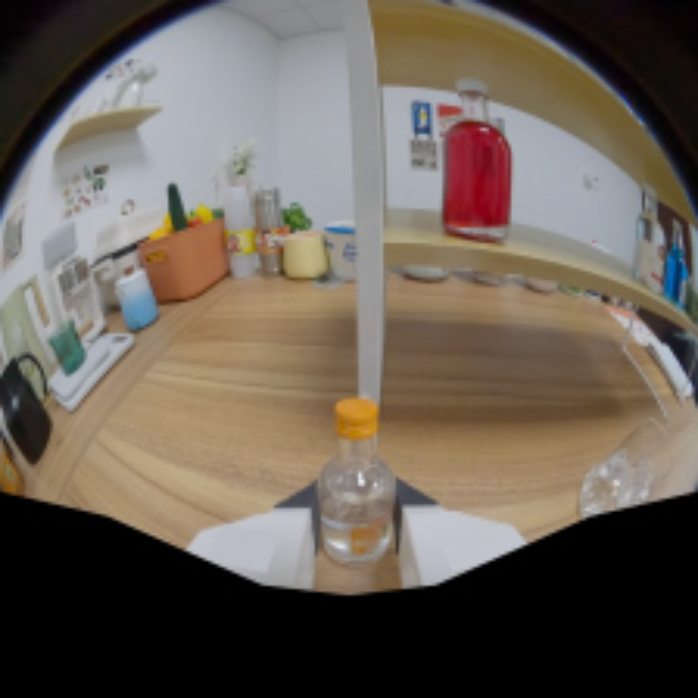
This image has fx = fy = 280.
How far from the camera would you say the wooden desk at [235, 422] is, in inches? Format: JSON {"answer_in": 9.2}
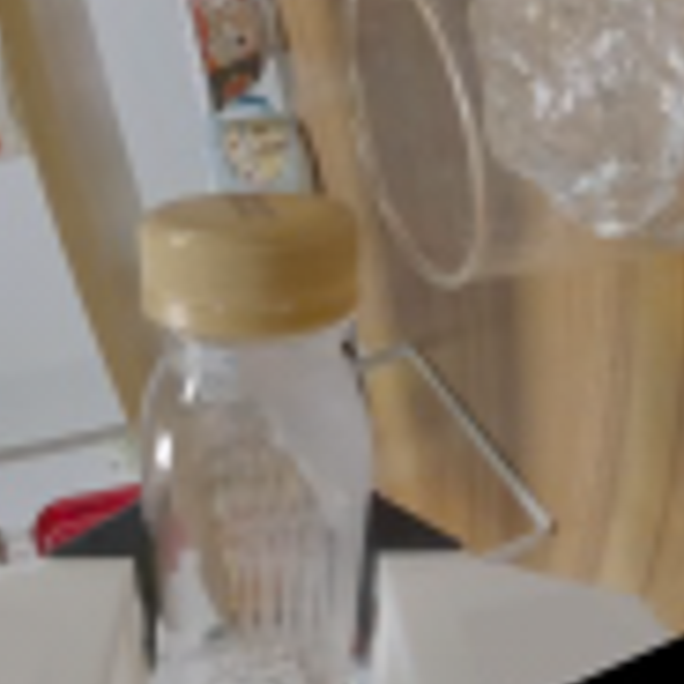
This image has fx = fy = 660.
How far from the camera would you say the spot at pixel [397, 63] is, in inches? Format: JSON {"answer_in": 5.3}
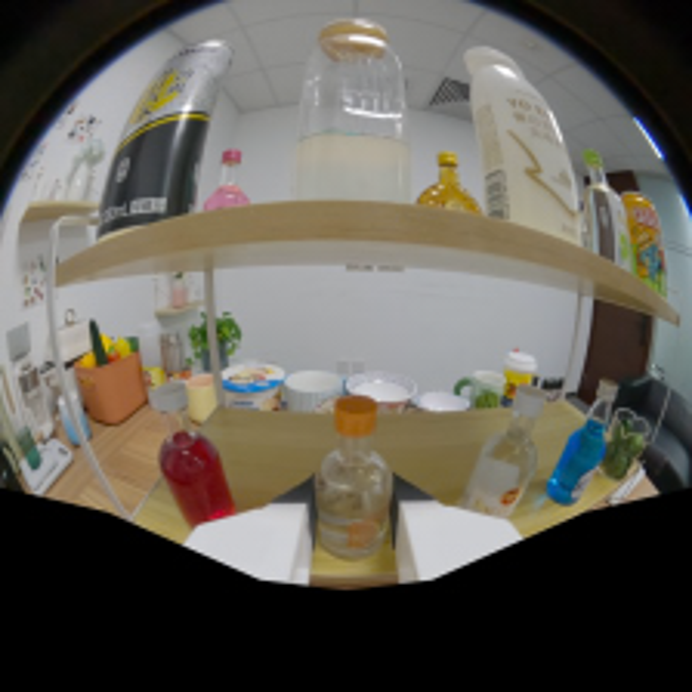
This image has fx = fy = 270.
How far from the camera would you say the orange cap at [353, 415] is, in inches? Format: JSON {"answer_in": 4.0}
